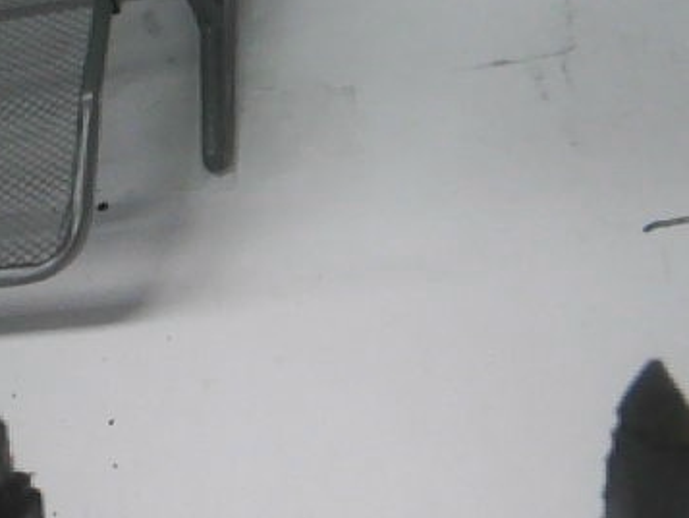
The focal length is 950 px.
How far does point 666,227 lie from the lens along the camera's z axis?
29.7 cm

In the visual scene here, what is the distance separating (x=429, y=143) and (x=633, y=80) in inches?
2.74

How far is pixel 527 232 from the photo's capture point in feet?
1.01

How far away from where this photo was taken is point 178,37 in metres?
0.38

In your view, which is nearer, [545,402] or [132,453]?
[545,402]

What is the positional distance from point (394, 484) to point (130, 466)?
0.09 metres

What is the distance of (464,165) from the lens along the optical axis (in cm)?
32.3

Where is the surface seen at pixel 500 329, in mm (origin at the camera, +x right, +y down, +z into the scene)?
(48, 22, 298)

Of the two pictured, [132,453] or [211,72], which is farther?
[211,72]

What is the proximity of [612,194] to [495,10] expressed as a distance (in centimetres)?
8.5

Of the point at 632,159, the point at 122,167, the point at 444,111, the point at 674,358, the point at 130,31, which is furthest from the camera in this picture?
the point at 130,31

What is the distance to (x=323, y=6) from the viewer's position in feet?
1.20

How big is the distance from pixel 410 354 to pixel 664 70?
126 millimetres

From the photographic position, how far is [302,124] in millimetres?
346

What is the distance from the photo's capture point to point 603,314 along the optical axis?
0.29 m

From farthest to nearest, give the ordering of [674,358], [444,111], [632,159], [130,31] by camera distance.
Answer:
[130,31] → [444,111] → [632,159] → [674,358]

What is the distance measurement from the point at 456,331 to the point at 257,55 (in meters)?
0.14

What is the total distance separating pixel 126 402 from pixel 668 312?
17.5cm

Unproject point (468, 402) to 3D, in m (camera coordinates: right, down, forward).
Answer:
(0.037, 0.043, 0.292)

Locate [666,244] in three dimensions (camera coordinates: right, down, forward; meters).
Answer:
(0.097, -0.005, 0.295)

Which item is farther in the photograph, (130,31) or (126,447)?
(130,31)

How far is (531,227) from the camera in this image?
12.13 inches

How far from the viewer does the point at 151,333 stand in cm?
32.8
